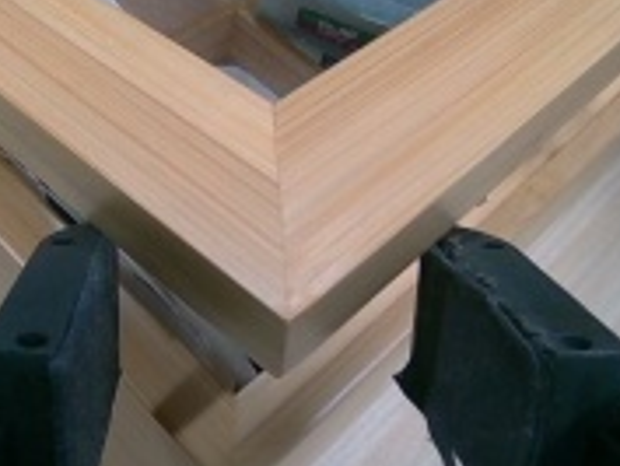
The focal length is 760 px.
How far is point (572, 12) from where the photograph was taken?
0.116 meters

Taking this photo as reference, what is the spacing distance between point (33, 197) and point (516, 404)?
91 mm

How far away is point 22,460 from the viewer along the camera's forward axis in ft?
0.232

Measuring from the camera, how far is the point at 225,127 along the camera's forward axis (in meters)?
0.092

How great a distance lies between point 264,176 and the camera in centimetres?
8.8

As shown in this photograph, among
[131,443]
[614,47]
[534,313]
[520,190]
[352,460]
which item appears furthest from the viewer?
[352,460]

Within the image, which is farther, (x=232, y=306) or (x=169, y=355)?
(x=169, y=355)

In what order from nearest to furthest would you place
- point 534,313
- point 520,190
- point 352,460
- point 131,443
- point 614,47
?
point 534,313, point 614,47, point 131,443, point 520,190, point 352,460

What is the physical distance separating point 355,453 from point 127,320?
0.349ft

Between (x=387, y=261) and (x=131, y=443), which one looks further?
(x=131, y=443)

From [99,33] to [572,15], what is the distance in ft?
0.221

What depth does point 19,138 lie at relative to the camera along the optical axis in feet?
0.330

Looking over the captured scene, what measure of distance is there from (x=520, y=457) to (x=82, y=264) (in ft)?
0.168

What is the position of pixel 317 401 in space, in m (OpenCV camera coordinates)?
(0.001, 0.026, 0.119)

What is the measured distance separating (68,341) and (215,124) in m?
0.033

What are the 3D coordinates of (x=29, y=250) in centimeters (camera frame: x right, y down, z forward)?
(-4.7, 0.3, 12.2)

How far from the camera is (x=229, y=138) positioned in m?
0.091

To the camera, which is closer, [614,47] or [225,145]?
[225,145]

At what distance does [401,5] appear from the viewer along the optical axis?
16.2 centimetres

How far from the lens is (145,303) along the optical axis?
0.374 ft

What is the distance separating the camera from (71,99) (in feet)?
0.309

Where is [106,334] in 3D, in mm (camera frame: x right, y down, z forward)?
(-26, 13, 93)

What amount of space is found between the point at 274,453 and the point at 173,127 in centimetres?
5.5
